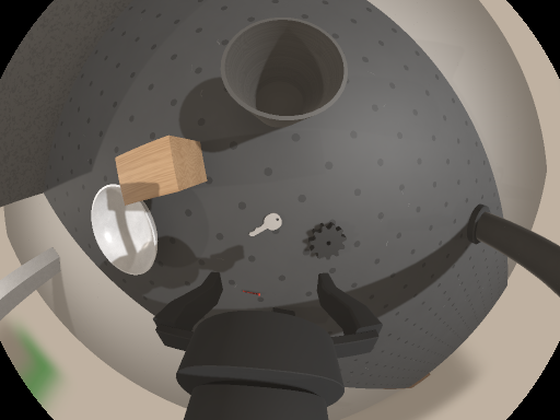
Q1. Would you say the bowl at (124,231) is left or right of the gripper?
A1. Left

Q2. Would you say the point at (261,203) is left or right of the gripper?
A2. Left

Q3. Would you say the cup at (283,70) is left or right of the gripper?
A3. Right

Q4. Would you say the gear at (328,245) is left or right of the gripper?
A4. Right

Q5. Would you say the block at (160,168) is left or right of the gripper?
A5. Left

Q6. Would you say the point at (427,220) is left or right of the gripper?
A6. Right

